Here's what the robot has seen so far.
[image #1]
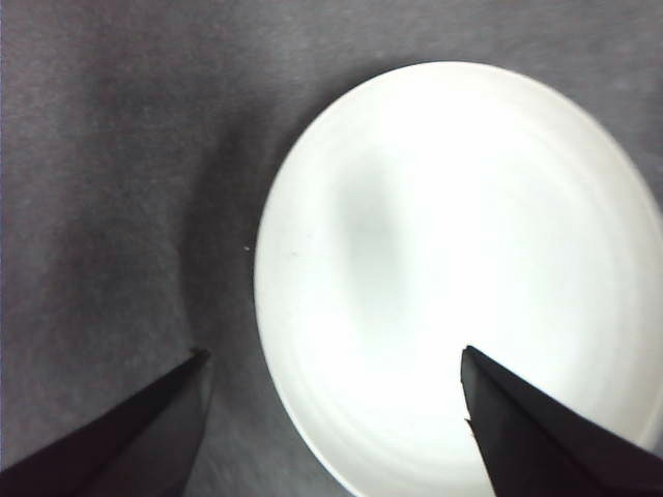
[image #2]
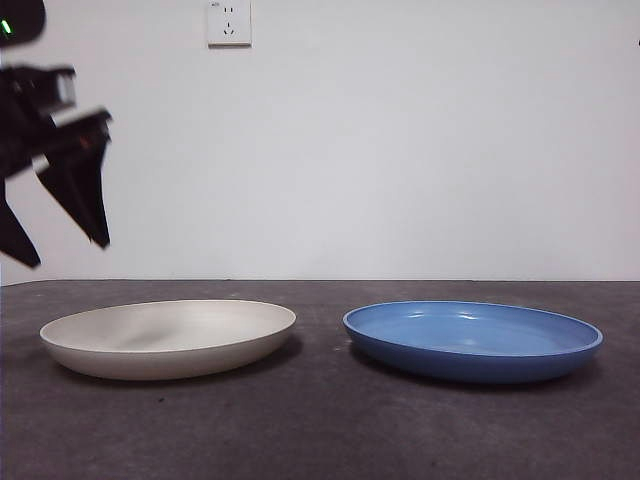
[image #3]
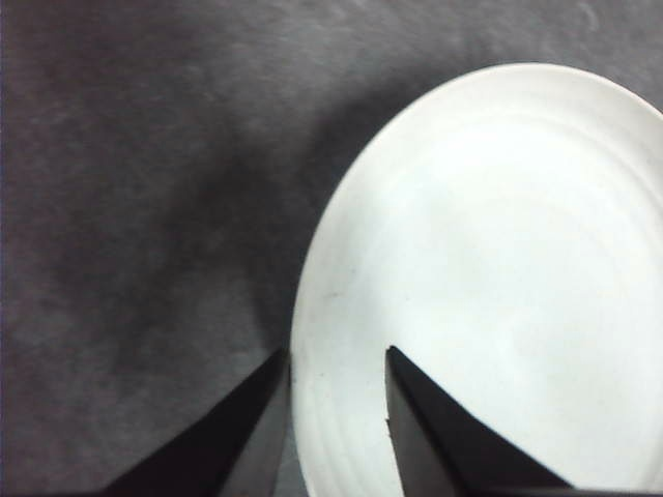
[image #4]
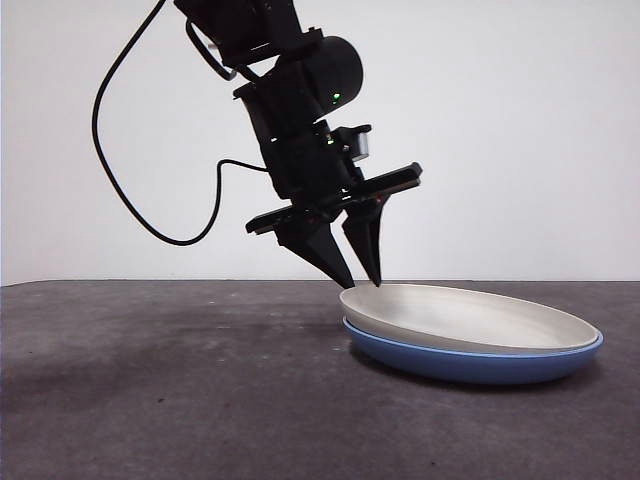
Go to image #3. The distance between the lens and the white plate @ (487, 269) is 18.2 centimetres.
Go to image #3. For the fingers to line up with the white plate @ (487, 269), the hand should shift 5.6 centimetres to the right.
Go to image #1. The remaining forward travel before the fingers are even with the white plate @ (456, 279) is 10.4 centimetres.
